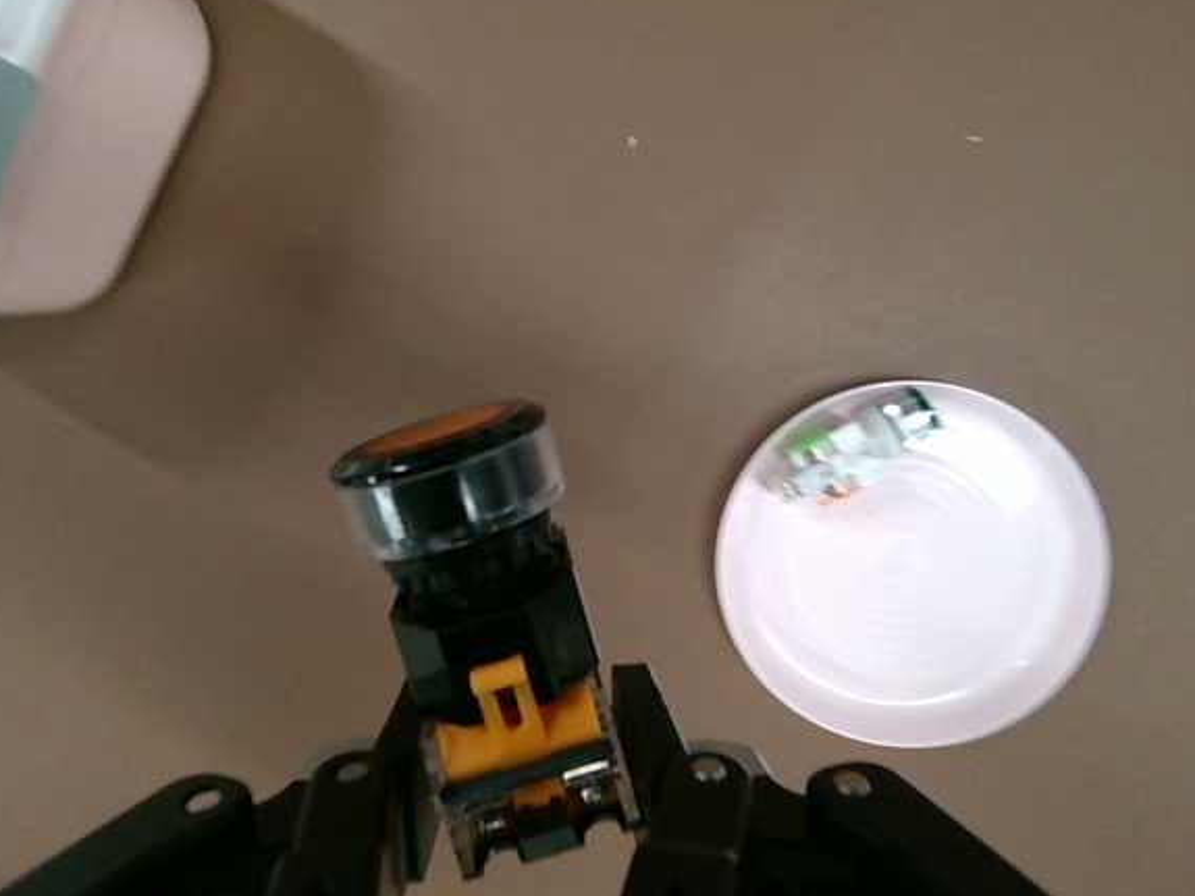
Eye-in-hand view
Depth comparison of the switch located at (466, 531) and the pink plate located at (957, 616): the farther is the pink plate.
